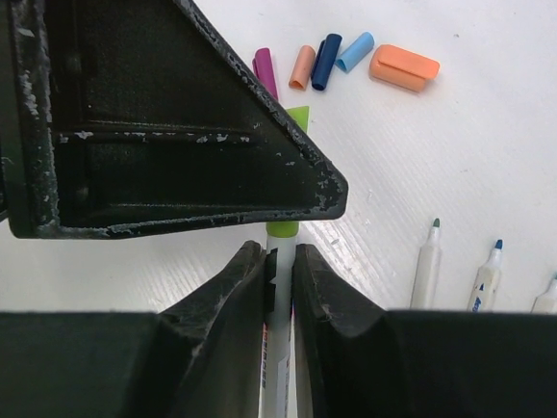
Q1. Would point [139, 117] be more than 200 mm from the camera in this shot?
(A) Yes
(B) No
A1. B

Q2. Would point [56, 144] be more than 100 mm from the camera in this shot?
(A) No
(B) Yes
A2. A

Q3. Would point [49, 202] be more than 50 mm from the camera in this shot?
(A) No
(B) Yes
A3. B

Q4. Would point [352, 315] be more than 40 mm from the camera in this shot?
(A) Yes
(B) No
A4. A

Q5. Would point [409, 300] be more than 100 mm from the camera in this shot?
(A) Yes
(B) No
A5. A

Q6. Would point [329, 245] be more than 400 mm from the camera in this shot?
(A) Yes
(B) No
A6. B

